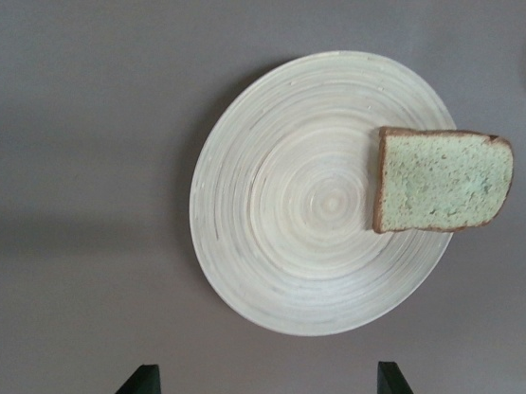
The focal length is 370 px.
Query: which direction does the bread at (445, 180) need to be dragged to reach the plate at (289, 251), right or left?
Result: left
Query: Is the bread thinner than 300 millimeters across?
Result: yes
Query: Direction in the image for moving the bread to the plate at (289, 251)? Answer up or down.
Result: down
